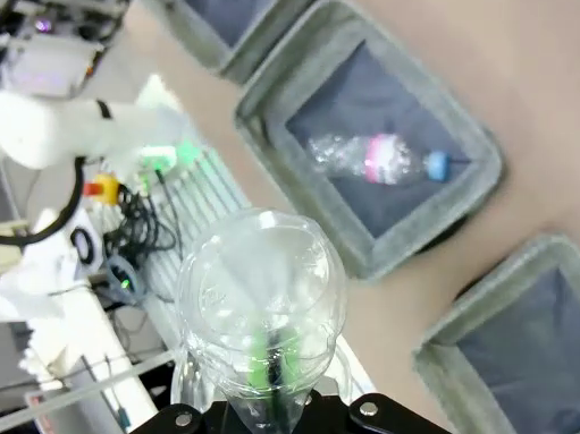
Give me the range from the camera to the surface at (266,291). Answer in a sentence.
The camera depth at the surface at (266,291) is 11.1 cm.

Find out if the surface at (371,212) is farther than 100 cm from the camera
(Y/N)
N

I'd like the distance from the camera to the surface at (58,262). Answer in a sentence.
From the viewpoint of this photo, the surface at (58,262) is 98.5 cm away.

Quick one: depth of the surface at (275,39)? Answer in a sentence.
The estimated depth of the surface at (275,39) from the camera is 52.6 cm.

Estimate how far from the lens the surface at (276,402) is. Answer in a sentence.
The camera sees the surface at (276,402) at a depth of 9.7 cm.

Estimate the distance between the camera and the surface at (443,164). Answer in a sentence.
In camera coordinates, the surface at (443,164) has a depth of 45.0 cm.

